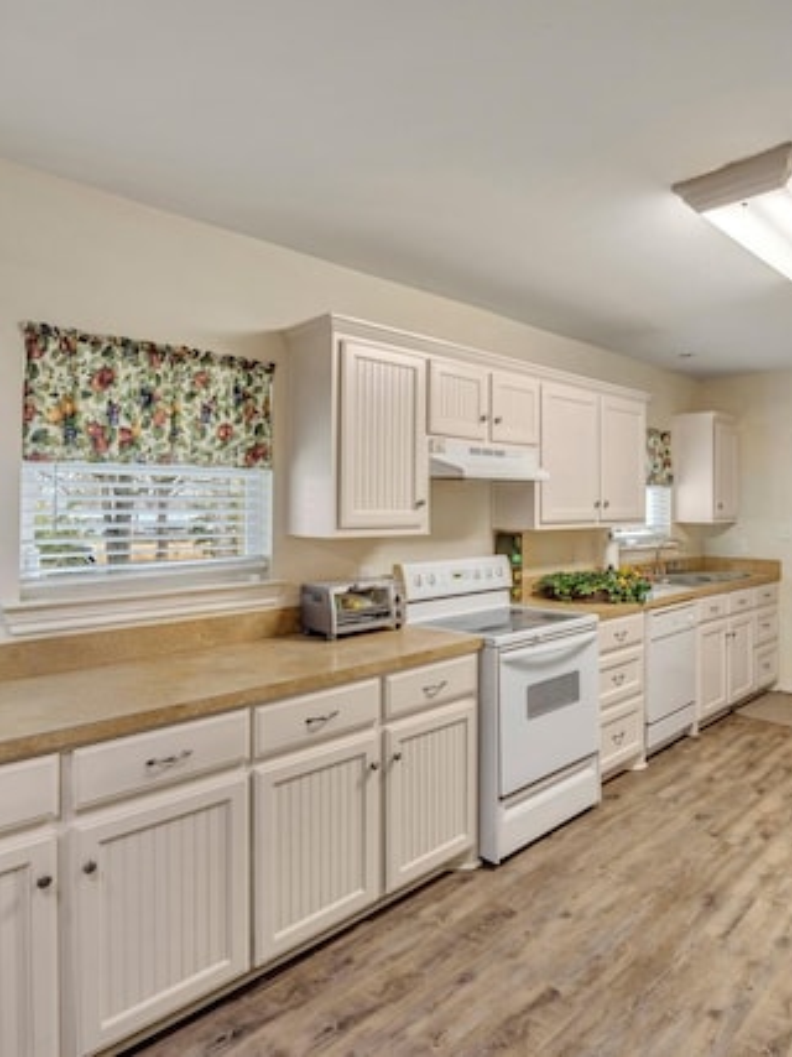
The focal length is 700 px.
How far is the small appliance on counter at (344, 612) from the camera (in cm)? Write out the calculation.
Opposite edges: (299, 611), (400, 603)
Actual size: about 39.4 cm
Apparent size = sqrt((400 - 299)^2 + (611 - 603)^2) = 101 px
Distance from the camera = focal length * actual size / apparent size = 700 * 39.4 / 101 = 273.1 cm
